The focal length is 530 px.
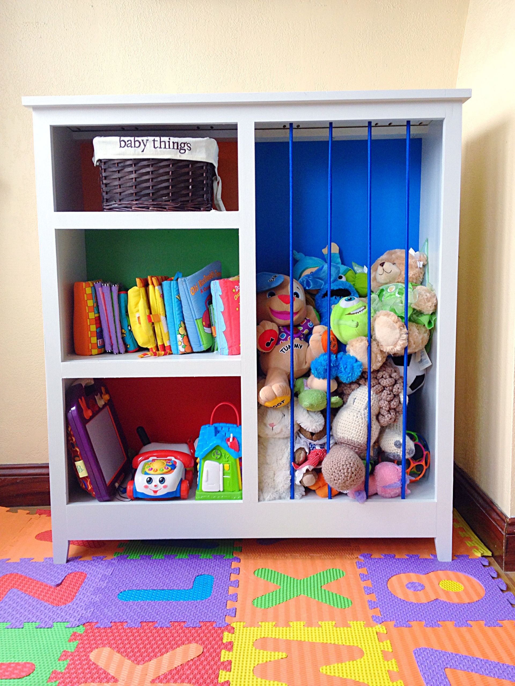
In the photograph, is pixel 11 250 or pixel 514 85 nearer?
pixel 514 85

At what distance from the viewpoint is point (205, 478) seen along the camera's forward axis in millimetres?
1530

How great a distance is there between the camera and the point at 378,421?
1.53m

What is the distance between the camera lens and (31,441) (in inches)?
75.7

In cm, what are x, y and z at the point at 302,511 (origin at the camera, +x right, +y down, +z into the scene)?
(13, 48, 151)

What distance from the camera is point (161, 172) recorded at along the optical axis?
4.66 ft

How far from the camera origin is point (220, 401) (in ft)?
6.17

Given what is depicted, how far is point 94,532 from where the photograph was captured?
5.02 feet

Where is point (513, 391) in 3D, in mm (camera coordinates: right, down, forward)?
(688, 130, 1425)

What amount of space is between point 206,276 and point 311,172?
520 millimetres

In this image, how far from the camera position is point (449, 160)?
1407 millimetres

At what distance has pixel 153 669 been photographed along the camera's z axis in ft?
3.62

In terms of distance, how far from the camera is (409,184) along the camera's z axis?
4.87ft

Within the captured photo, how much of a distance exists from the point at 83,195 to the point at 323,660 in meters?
1.52

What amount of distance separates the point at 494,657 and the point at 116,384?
1358 mm

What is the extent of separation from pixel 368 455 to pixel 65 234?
108 cm

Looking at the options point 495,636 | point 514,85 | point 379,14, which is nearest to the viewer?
point 495,636

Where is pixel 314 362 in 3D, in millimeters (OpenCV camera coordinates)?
(162, 56, 1505)

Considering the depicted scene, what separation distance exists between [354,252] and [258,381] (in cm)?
57

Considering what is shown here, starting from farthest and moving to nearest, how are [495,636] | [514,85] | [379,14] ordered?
[379,14] → [514,85] → [495,636]

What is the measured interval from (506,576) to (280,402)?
0.76 metres

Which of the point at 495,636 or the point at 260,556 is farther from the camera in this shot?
the point at 260,556

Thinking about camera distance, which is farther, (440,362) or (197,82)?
(197,82)
